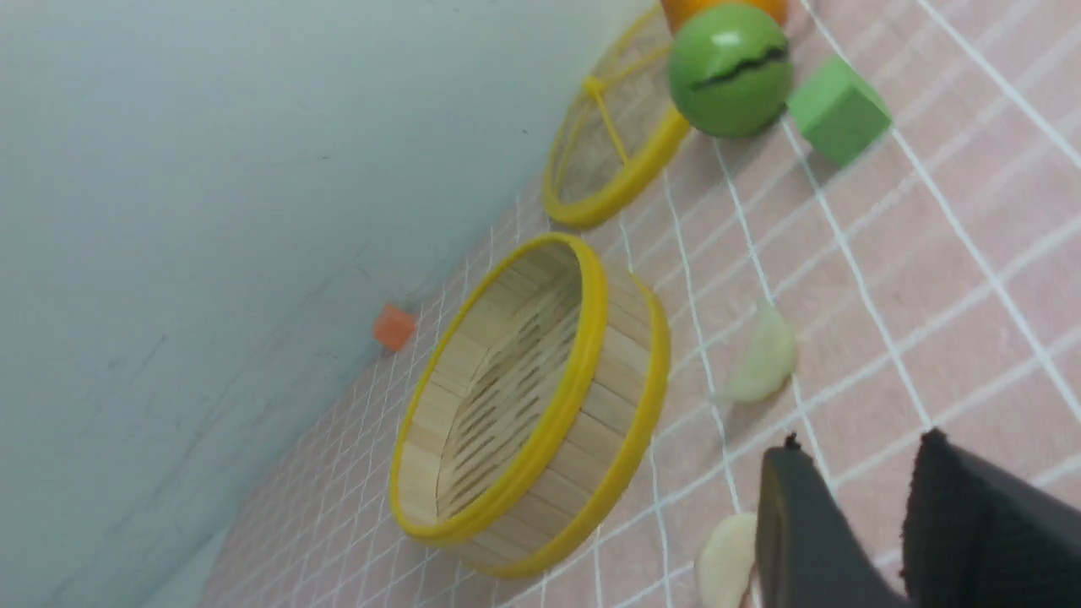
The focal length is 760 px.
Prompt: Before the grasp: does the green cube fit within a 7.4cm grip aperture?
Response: yes

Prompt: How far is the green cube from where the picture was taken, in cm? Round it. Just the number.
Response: 39

